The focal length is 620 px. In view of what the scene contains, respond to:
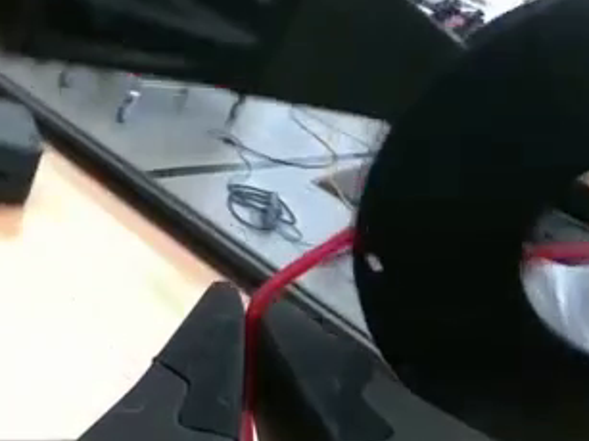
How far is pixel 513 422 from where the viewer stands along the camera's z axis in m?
0.099

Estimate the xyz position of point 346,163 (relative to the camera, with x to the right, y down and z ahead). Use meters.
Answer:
(0.300, -0.352, 3.964)

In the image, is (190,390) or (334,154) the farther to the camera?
(334,154)

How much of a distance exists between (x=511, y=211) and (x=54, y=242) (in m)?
0.307

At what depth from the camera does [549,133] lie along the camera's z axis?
0.085 meters

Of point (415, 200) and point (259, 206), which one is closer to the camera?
point (415, 200)

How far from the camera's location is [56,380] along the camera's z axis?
0.255m

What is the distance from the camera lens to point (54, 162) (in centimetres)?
43.8

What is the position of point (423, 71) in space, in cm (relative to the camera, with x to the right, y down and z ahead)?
(2.1, -2.5, 10.9)

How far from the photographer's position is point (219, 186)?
8.888ft

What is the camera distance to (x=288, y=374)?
7.8 centimetres

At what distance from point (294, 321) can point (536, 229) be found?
0.035 meters

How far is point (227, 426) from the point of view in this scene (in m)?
0.062

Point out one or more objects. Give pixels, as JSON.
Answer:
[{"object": "red cord", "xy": [296, 271]}]

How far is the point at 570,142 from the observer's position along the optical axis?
0.086 metres

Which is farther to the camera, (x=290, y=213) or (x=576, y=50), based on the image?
(x=290, y=213)

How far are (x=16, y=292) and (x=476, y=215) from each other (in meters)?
0.261

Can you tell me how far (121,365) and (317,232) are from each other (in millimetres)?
2471
